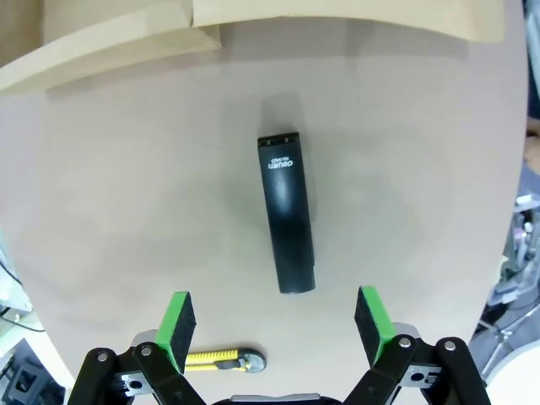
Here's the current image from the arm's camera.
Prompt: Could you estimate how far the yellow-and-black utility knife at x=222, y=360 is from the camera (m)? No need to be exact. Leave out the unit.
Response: 0.31

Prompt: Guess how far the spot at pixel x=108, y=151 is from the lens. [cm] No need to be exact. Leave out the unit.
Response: 24

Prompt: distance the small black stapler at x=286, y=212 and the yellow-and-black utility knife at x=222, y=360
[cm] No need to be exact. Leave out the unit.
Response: 21

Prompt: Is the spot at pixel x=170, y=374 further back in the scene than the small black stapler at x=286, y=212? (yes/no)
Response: No.

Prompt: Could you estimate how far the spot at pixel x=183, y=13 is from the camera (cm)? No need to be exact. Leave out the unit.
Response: 12

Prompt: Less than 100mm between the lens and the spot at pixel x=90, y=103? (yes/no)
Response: No.

